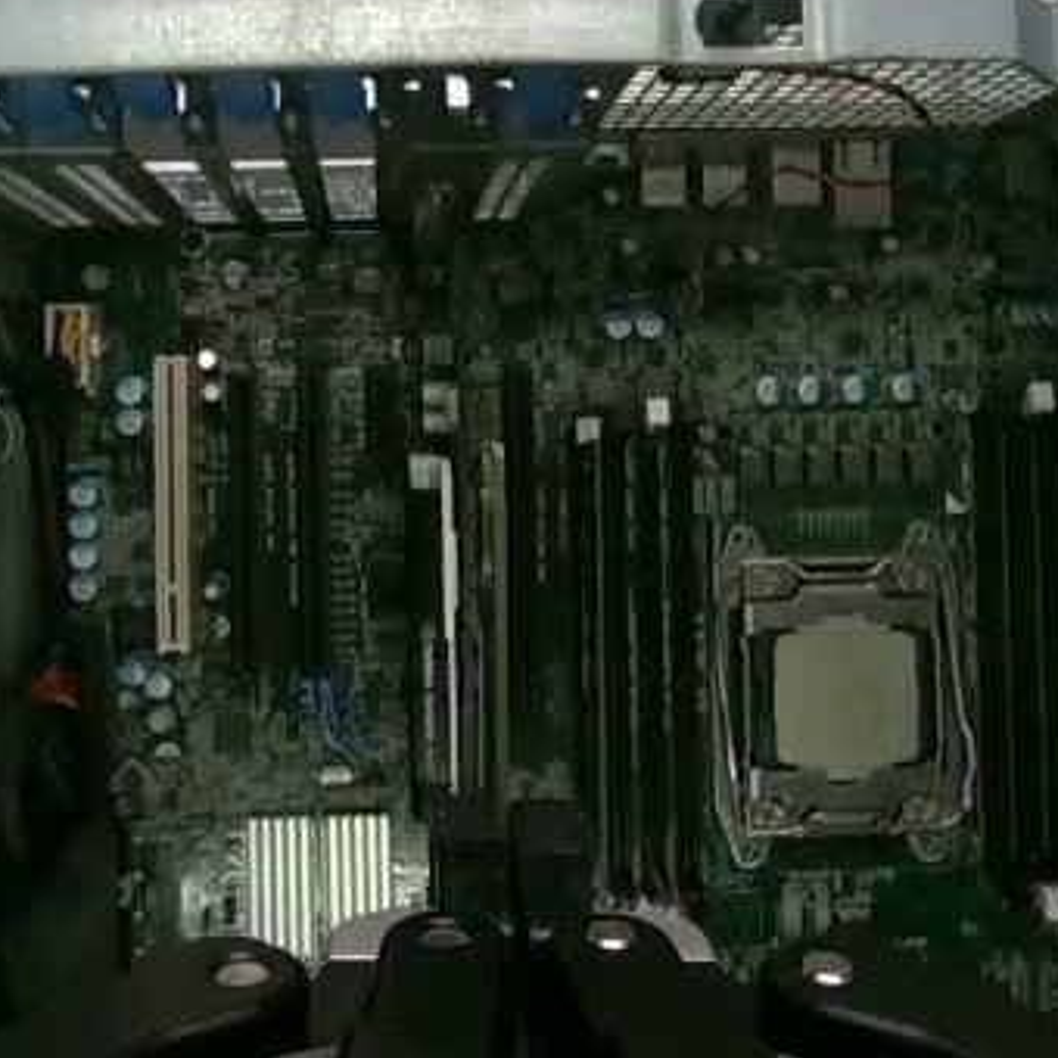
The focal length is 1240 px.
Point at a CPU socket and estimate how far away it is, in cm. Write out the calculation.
Location: (847, 695)
Edges: (837, 562), (852, 832)
Size in pixels = sqrt((852 - 837)^2 + (832 - 562)^2) = 270 px
Physical size: about 8.1 cm
Depth = focal length * physical size / size in pixels = 1240 * 8.1 / 270 = 37.2 cm
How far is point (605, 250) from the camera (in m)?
0.375
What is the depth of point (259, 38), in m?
0.222
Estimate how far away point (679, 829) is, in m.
0.368
